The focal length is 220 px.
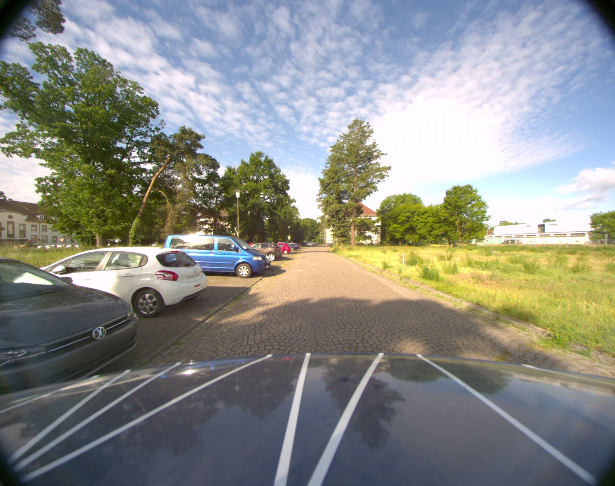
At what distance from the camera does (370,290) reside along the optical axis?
7.48 m

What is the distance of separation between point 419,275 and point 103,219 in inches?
1561

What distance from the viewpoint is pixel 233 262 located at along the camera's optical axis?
9666mm

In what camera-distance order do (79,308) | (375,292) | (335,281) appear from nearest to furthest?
(79,308)
(375,292)
(335,281)

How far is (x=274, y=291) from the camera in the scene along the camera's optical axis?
753cm

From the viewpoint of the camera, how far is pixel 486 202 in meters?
36.3

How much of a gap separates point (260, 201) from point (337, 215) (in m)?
20.1

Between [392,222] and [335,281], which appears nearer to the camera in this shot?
[335,281]

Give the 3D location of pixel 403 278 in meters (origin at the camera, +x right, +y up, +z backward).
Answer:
(4.07, -1.40, -9.32)

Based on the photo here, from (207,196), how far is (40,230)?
7563cm

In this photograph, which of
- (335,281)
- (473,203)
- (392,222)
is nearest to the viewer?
(335,281)

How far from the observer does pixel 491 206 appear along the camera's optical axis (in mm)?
36206

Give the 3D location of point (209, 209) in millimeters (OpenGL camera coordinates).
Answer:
(-19228, 6991, -41873)

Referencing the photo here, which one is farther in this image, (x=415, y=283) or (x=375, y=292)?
(x=415, y=283)

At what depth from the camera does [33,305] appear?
2695mm

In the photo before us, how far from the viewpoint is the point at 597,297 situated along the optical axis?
17.8 ft

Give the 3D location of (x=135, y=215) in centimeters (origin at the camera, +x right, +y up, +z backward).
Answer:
(-2653, 453, -3314)

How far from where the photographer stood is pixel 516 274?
9.41 meters

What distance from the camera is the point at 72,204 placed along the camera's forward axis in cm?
2933

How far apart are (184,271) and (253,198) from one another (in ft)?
201

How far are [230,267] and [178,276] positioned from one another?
478cm

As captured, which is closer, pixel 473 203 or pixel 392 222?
pixel 473 203

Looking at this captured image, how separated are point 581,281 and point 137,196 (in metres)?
44.7
